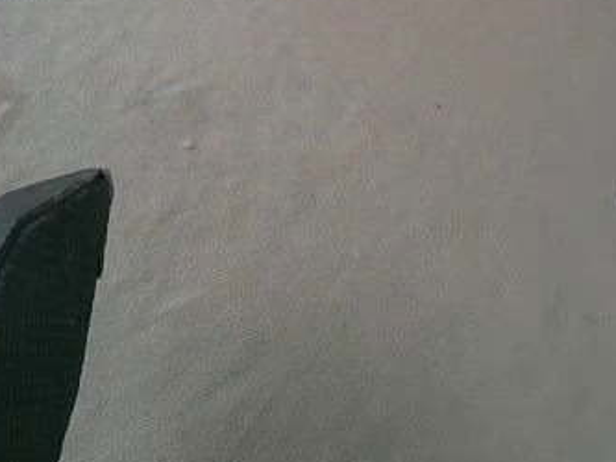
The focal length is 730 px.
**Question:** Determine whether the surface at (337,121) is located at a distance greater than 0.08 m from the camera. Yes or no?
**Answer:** yes

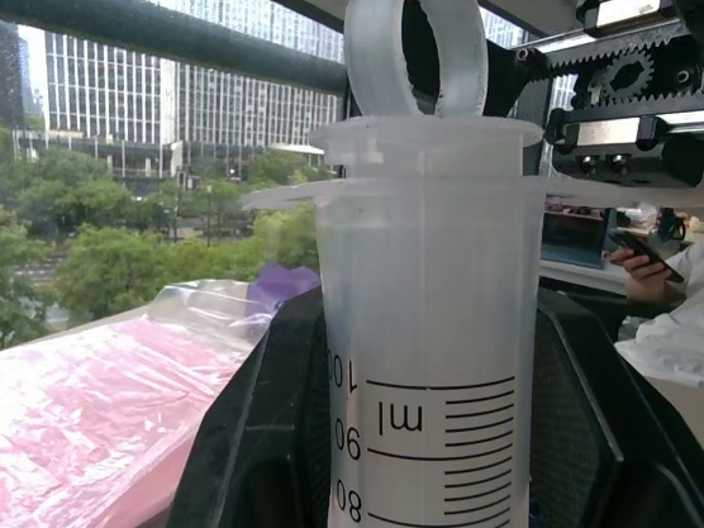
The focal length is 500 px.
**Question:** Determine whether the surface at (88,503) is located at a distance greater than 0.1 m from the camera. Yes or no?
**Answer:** yes

